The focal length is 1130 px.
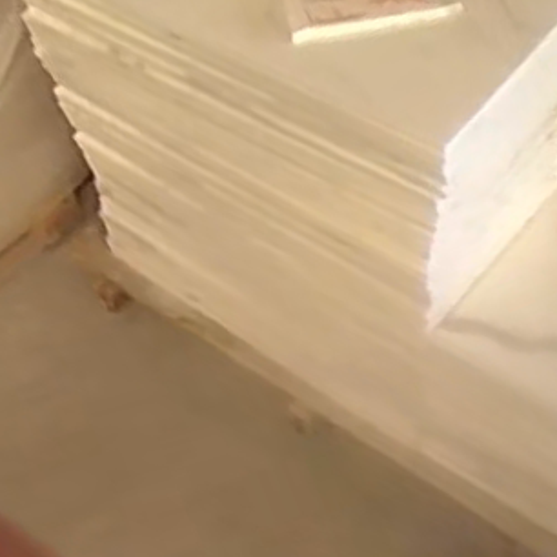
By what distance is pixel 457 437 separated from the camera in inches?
60.73

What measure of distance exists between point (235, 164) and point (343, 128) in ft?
0.95

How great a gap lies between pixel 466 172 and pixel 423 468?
0.58 m

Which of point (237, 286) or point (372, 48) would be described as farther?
point (237, 286)

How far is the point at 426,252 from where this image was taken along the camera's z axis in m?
1.24

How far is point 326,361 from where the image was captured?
1642 millimetres

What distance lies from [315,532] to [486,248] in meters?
0.60

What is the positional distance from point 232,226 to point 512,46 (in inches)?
20.22

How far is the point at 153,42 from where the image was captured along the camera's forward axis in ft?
4.41

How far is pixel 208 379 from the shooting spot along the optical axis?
183.8 centimetres

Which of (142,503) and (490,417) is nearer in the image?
(490,417)

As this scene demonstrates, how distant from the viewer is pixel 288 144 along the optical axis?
131.9 cm

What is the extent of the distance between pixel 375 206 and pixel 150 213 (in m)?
0.57

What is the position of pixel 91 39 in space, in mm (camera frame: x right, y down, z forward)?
(-236, -304, 1452)

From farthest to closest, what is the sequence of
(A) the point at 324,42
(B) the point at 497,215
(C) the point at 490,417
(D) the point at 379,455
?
(D) the point at 379,455
(C) the point at 490,417
(B) the point at 497,215
(A) the point at 324,42

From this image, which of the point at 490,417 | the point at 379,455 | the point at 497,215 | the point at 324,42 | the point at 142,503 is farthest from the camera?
the point at 142,503

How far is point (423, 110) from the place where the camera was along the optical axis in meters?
1.25

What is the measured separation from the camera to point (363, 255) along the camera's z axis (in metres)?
1.35

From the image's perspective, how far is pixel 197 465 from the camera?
1849 mm

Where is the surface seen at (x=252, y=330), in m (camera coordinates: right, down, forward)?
(-0.040, 0.080, 1.740)

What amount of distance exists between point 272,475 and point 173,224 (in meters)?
0.42

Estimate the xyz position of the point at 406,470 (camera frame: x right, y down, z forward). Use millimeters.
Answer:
(188, 281, 1638)

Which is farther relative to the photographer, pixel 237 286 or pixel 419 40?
pixel 237 286
